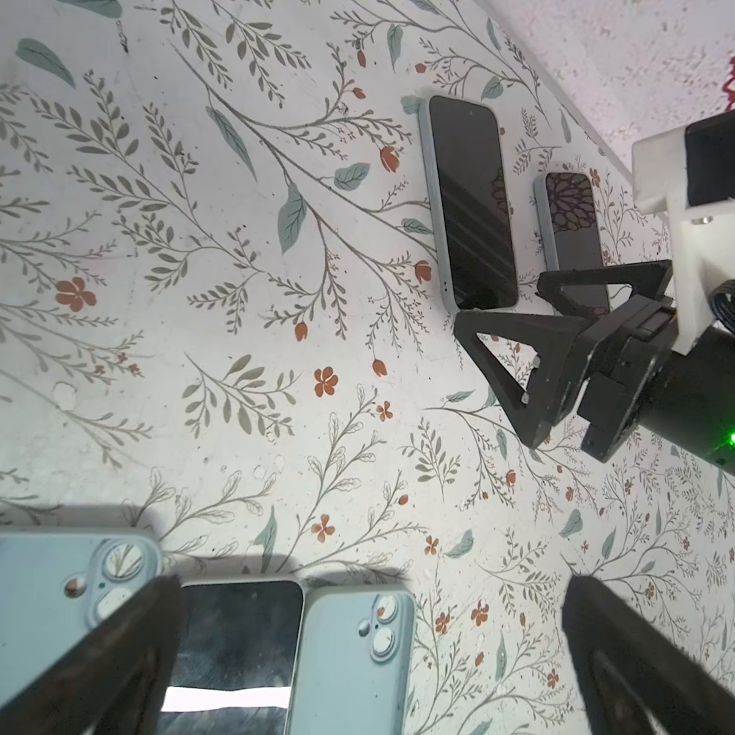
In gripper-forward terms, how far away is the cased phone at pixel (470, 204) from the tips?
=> 263 millimeters in the pointing direction.
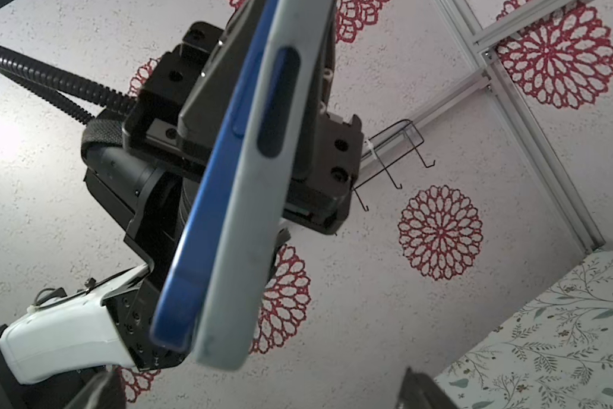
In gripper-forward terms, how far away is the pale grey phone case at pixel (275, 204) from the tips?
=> 6 millimeters in the pointing direction.
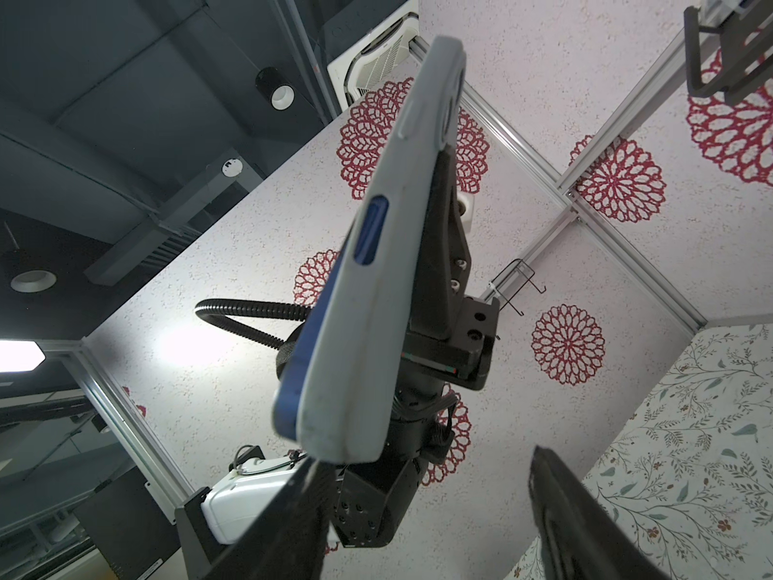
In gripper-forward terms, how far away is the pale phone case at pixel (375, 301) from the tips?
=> 10 millimeters in the pointing direction.
